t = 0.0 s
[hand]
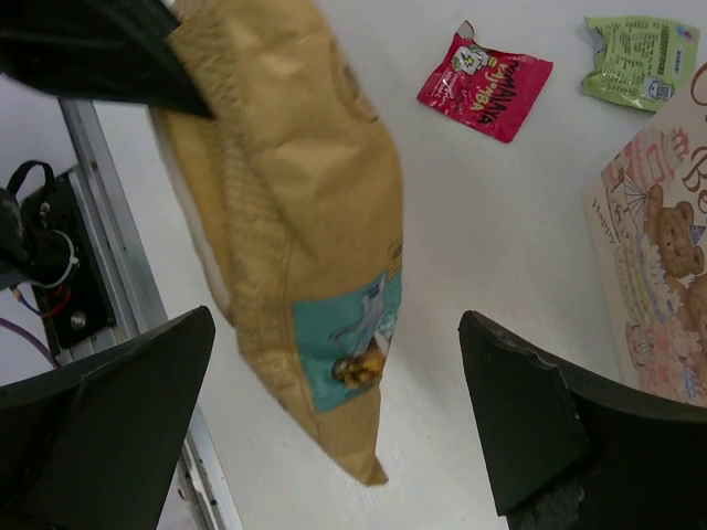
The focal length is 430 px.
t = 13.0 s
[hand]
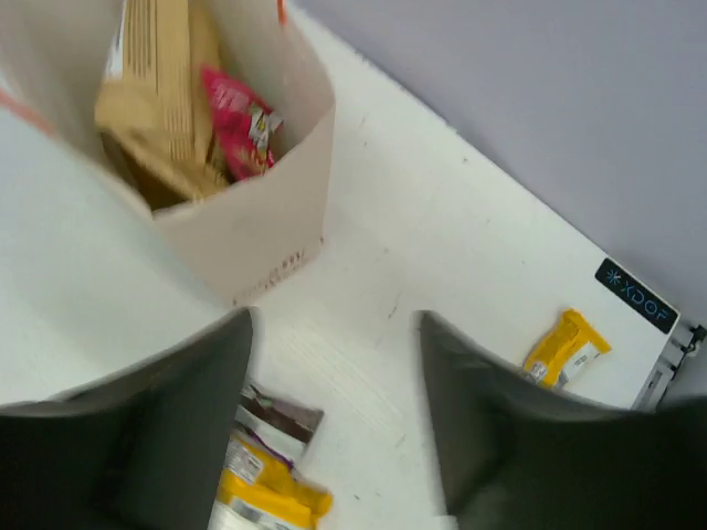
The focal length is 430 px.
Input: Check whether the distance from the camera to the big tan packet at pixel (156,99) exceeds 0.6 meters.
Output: no
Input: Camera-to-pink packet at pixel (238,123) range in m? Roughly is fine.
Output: The pink packet at pixel (238,123) has a depth from the camera of 0.28 meters.
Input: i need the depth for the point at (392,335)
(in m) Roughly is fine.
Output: From the look of it, the point at (392,335) is 0.46 meters from the camera.
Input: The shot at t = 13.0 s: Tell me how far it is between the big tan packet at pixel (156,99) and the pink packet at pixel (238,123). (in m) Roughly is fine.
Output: The estimated distance from the pink packet at pixel (238,123) to the big tan packet at pixel (156,99) is 0.05 meters.
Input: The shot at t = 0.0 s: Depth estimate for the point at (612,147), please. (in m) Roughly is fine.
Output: The depth at the point at (612,147) is 0.39 meters.
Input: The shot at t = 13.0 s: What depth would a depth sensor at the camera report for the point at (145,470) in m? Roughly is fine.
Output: Looking through the camera, the point at (145,470) is about 0.07 meters away.
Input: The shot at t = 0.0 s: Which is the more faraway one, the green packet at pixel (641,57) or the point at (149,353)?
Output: Of the green packet at pixel (641,57) and the point at (149,353), the more remote from the camera is the green packet at pixel (641,57).
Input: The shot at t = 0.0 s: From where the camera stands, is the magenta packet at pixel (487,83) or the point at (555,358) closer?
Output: In the comparison between the magenta packet at pixel (487,83) and the point at (555,358), the closer to the camera is the point at (555,358).
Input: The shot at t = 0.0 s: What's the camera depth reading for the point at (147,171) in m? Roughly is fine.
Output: The depth of the point at (147,171) is 0.50 meters.
